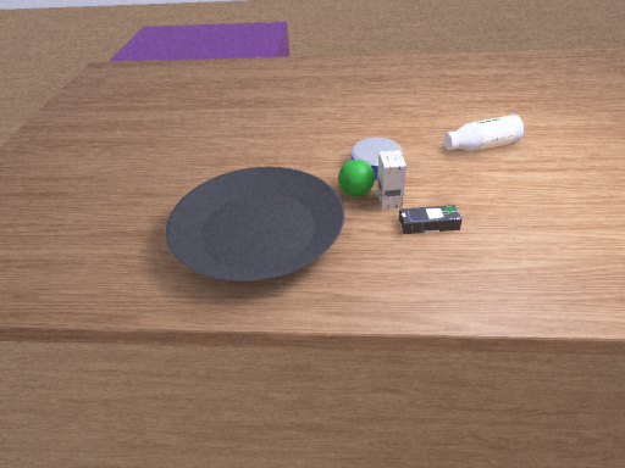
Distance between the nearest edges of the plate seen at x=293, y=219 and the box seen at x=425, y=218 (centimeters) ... 8.1
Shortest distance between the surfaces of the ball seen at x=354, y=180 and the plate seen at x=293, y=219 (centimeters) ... 1.7
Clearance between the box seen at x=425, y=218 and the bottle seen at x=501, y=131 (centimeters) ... 15.7
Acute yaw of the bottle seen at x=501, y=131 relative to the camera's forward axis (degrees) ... 77
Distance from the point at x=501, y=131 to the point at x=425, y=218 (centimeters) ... 25.9
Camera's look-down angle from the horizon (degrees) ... 41
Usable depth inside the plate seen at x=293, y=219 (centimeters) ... 2.3
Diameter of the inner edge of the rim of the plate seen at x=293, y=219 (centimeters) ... 24.5
